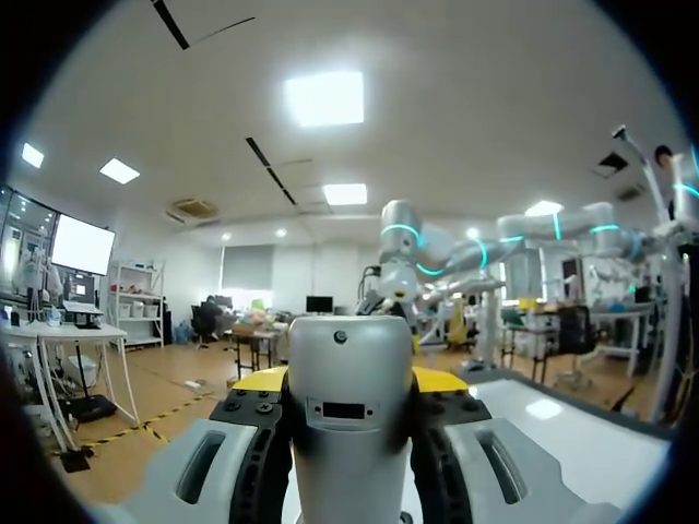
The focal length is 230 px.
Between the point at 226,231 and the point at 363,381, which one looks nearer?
the point at 363,381

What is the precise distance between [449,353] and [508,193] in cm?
298.3

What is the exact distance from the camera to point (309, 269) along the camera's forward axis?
481.0 cm

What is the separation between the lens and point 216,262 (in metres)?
4.914

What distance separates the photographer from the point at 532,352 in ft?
8.931

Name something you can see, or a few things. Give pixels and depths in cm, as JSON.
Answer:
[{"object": "probe", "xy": [350, 427], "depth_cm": 6.7}]

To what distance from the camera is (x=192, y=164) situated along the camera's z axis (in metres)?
2.119

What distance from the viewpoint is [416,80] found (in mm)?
1315

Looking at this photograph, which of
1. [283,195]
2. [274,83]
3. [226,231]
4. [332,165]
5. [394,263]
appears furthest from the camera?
[226,231]

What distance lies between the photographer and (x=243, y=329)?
6.091 ft

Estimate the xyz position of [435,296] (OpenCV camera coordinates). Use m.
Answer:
(0.599, 0.197, 1.650)

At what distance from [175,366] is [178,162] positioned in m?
2.736

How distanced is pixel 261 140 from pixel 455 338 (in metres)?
4.299

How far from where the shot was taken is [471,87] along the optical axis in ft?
4.196

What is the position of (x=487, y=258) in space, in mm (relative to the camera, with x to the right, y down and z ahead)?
(432, -39, 666)

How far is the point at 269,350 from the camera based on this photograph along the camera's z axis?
2.413 meters

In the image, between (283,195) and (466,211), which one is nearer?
(283,195)

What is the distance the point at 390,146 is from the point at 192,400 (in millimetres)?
3329
